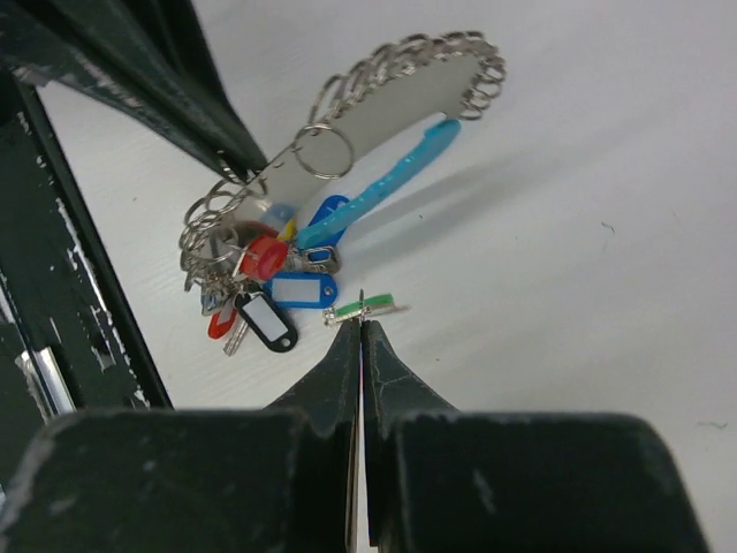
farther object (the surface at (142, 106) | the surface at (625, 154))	The surface at (625, 154).
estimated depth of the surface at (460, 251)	288 mm.
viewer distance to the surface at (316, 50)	301 mm.
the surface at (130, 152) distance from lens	307 mm.
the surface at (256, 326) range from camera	287 mm.
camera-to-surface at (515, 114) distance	290 mm.
